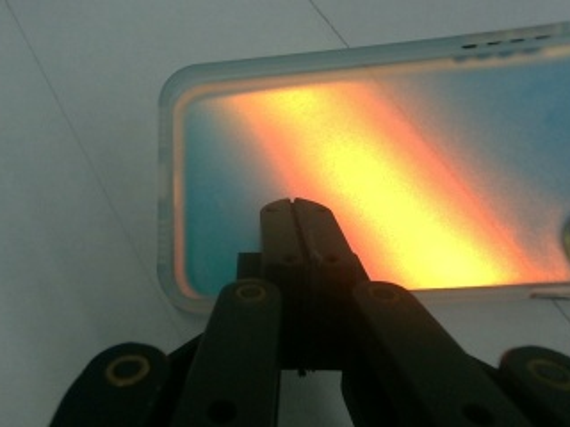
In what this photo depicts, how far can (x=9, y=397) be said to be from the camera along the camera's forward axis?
4.44 inches

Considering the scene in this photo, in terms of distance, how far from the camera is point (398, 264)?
112 millimetres

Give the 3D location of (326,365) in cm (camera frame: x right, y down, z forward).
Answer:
(0.8, 3.0, 7.6)

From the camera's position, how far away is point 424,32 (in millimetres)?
125

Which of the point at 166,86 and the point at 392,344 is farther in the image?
the point at 166,86

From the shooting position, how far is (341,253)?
0.079 m

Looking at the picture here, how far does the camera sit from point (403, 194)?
0.115 meters

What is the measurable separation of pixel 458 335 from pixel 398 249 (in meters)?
0.027

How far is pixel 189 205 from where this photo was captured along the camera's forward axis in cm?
12.0

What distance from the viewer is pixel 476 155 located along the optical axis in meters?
0.116

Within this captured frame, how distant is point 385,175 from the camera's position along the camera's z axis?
117mm

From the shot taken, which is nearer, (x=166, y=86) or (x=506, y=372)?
(x=506, y=372)

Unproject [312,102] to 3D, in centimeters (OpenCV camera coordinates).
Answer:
(0.8, -3.5, 12.3)

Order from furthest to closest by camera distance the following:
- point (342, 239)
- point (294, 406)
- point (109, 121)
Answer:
1. point (109, 121)
2. point (294, 406)
3. point (342, 239)

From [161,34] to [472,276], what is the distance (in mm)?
126

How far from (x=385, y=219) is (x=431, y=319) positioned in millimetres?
53

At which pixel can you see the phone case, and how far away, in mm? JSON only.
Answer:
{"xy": [415, 168], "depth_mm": 117}

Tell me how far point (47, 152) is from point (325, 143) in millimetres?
94
